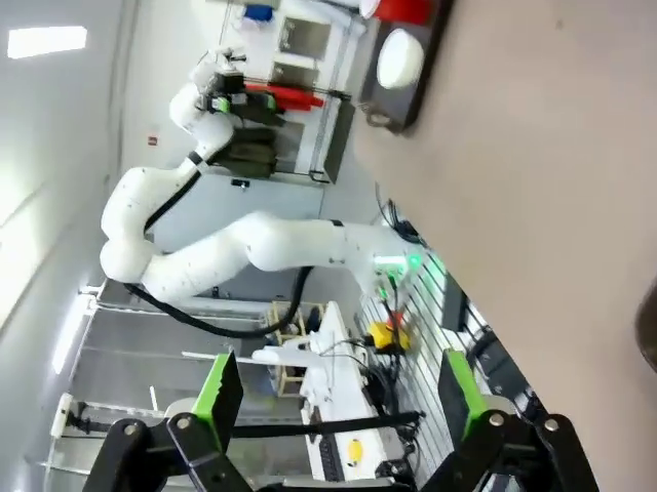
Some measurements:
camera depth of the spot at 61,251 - 9.1 ft.
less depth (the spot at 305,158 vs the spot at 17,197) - The spot at 17,197.
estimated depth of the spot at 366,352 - 3.5 ft.
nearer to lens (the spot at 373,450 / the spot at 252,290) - The spot at 373,450.
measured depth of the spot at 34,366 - 7.6 ft.
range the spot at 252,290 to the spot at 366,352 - 13.8 ft.
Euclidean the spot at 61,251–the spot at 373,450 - 10.6 ft.
